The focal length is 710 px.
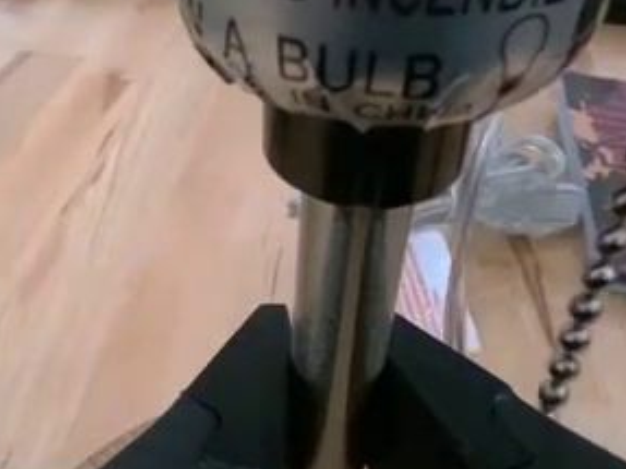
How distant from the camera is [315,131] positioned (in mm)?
69

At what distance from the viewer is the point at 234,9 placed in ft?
0.20

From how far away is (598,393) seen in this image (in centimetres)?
24.4

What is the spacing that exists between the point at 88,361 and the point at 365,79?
0.21 m

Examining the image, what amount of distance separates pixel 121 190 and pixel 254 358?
0.834 feet

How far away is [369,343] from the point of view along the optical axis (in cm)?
8.0

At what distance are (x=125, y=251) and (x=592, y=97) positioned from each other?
0.24 meters

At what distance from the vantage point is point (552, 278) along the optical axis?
0.28 meters

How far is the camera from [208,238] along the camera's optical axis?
11.83 inches

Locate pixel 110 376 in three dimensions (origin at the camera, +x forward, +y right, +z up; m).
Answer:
(0.239, -0.070, -0.049)

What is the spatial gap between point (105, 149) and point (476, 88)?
1.014 ft

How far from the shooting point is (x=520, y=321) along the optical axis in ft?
0.86

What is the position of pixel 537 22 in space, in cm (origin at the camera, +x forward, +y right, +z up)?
(6.1, 1.9, 1.8)

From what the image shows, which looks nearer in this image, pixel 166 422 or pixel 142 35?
pixel 166 422

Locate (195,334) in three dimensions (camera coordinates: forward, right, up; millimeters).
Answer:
(257, -44, -37)

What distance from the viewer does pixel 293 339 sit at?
83mm

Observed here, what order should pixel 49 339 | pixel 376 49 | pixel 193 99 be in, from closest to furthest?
pixel 376 49 < pixel 49 339 < pixel 193 99

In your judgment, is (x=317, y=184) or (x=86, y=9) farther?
(x=86, y=9)

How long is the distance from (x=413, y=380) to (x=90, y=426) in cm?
17.1

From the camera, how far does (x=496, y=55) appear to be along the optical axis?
0.06 m

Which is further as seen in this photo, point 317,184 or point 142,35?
point 142,35

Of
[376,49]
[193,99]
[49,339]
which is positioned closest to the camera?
[376,49]

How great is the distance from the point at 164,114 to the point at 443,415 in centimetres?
33.1
